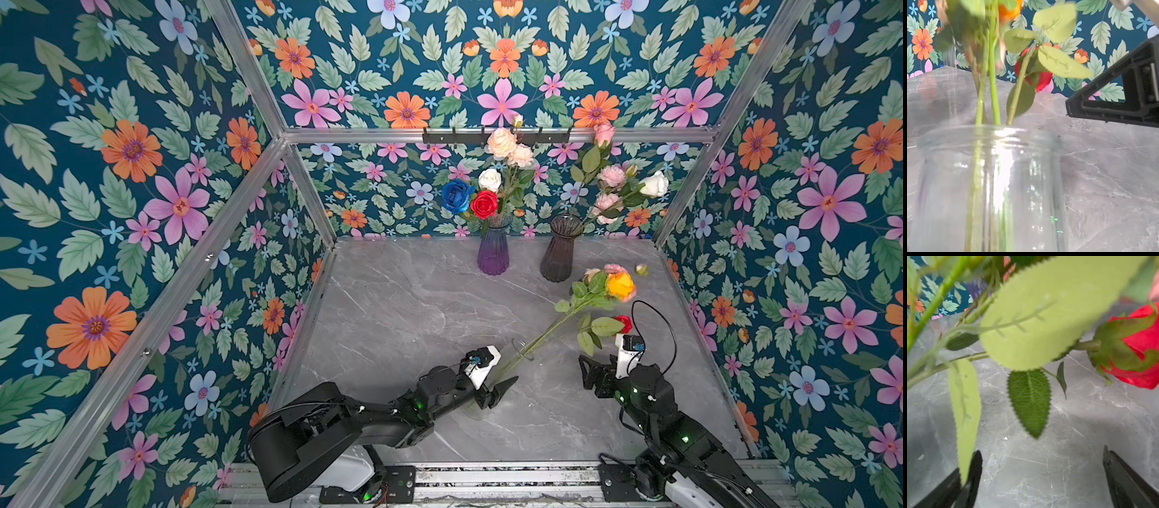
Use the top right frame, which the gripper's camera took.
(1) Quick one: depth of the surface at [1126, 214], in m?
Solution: about 0.312 metres
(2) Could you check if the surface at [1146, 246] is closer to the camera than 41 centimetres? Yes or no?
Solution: yes
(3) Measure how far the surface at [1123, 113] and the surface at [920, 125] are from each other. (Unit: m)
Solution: about 0.371 metres
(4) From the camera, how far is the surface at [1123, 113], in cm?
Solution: about 21.9 centimetres
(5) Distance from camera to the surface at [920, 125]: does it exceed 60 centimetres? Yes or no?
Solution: no
